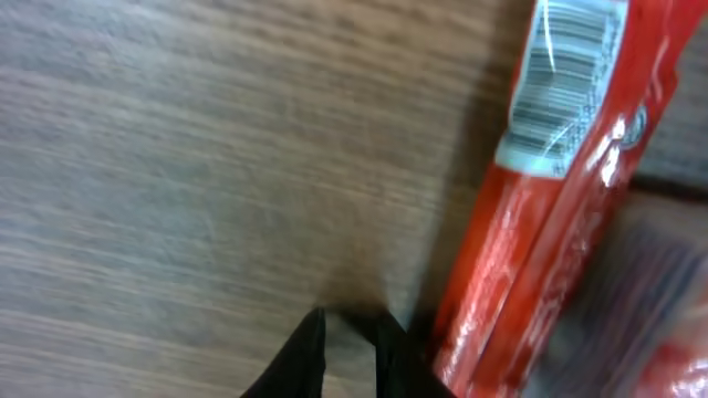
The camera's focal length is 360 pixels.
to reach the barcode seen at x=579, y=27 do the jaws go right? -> yes
